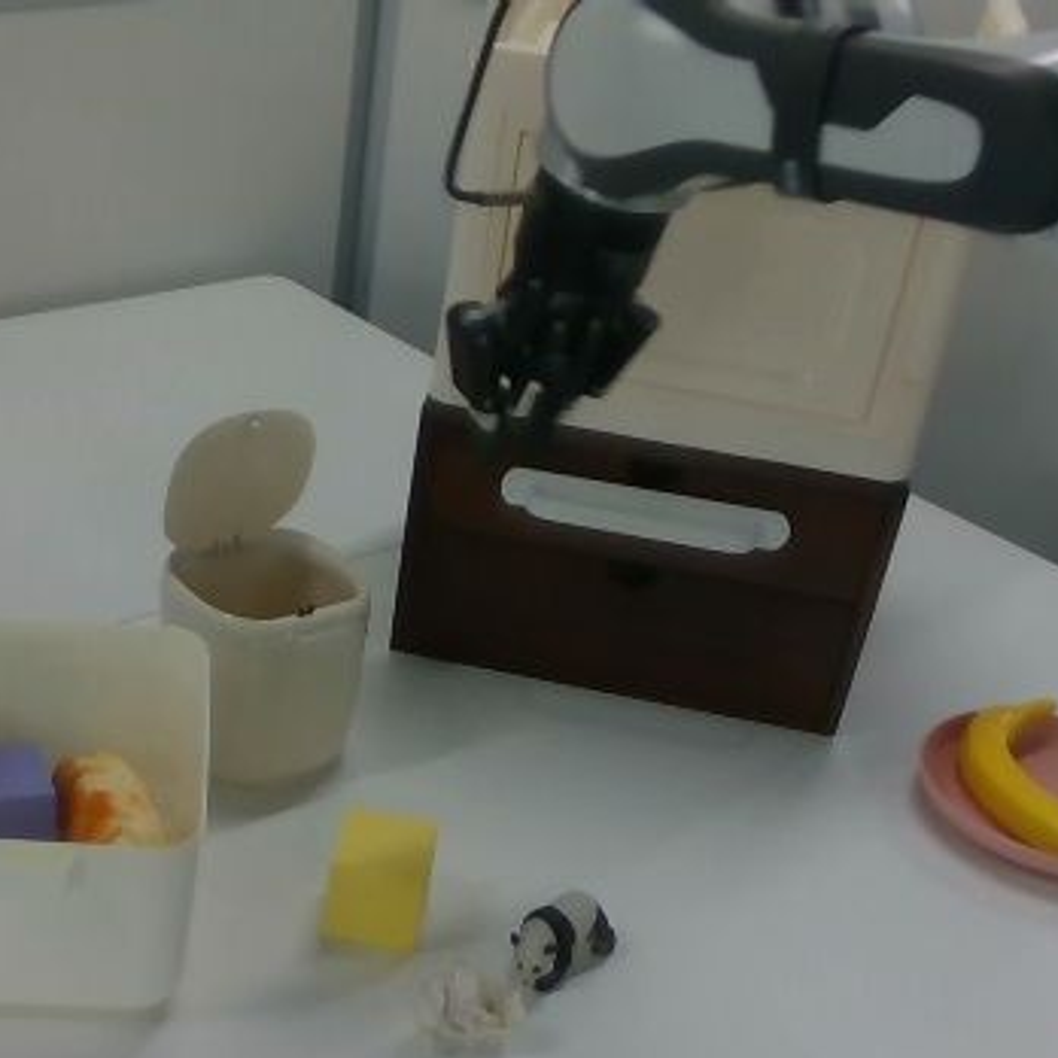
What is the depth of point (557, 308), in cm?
101.1
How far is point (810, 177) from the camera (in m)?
0.731
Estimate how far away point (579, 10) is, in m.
0.793
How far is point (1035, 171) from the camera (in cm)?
66.7
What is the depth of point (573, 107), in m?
0.799
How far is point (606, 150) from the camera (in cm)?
79.6
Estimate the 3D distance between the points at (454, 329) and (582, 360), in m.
0.081
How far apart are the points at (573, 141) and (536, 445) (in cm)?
29.6
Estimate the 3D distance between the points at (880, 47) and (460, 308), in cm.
32.9
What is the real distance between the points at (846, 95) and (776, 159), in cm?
3.9
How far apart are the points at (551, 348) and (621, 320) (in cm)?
5.7
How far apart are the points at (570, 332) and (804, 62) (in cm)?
31.5
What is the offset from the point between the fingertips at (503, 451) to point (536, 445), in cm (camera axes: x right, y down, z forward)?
1.9, -0.3, -0.4
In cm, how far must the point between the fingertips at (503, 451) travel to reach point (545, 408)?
3.6
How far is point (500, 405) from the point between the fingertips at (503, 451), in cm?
5.3
